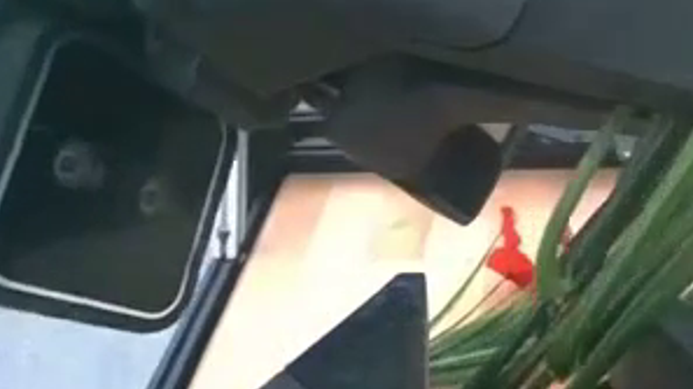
- Calculate the distance from the stems at pixel column 647, row 236 to pixel column 248, row 241.
- Around 21 in, point to point.
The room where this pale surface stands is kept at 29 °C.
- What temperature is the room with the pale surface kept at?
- The room is kept at 29 °C.
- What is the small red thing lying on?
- The small red thing is on a pale, wood-like surface.
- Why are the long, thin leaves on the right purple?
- They aren't purple; they're green.
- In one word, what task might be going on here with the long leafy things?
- Arranging
- Work out how far the stems at pixel column 647, row 236 is from the camera's viewpoint.
- The depth is 4 in.
- Estimate the real-world distance between pixel column 54, row 189 and pixel column 260, row 199.
- About 20 in, straight-line.
